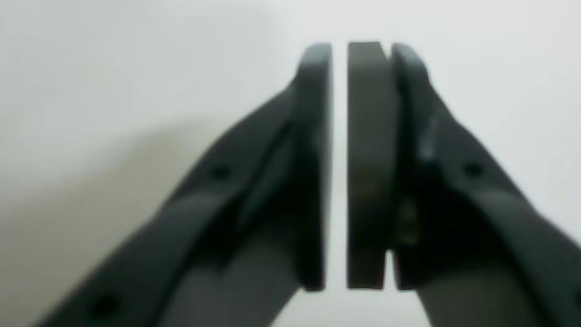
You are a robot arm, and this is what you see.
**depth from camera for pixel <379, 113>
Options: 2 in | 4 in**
4 in

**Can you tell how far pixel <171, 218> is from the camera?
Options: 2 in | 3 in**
3 in

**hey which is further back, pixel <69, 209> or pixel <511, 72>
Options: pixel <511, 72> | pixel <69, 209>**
pixel <69, 209>

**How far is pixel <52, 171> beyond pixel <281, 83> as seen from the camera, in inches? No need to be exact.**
3 in

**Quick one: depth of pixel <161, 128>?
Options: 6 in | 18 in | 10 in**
10 in

